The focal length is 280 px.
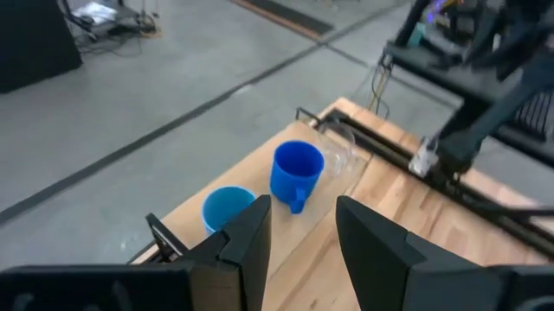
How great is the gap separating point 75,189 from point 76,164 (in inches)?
7.17

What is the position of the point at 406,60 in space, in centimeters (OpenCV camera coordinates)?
(43.6, -33.8, 95.7)

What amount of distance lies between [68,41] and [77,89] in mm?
360

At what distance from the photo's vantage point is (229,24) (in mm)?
2944

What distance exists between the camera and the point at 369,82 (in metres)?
2.524

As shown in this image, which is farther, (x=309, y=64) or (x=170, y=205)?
(x=309, y=64)

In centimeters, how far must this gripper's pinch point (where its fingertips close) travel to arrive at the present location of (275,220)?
39.2

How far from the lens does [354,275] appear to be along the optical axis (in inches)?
3.45

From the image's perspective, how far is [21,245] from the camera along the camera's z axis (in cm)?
130.6

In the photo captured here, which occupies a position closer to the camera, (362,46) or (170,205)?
(170,205)

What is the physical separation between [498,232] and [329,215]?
45.1 cm

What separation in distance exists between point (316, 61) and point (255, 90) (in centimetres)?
77.9

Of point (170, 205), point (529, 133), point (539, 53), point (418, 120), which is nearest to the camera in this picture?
point (539, 53)

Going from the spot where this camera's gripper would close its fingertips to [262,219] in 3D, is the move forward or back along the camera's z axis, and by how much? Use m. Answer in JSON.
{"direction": "back", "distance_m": 0.027}

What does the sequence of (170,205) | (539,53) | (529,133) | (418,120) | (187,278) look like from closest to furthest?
(187,278)
(539,53)
(529,133)
(170,205)
(418,120)

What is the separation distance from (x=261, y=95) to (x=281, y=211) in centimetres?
181.6

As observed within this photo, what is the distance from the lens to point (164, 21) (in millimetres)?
2814

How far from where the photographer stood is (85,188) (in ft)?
5.053

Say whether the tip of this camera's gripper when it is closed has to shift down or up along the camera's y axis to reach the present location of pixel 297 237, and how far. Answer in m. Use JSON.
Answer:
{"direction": "down", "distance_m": 0.115}

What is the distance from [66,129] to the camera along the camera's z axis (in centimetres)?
178.2

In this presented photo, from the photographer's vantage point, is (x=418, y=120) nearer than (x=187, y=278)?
No

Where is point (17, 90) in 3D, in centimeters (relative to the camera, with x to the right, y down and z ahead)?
(-182.7, -47.5, 193.9)

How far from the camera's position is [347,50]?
9.493ft

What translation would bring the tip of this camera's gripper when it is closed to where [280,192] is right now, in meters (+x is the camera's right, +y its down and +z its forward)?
(-0.007, 0.042, 0.393)

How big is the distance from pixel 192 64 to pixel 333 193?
2.195 m

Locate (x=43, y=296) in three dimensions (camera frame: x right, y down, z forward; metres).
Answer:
(-0.030, 0.018, 0.036)

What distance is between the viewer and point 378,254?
0.231 feet
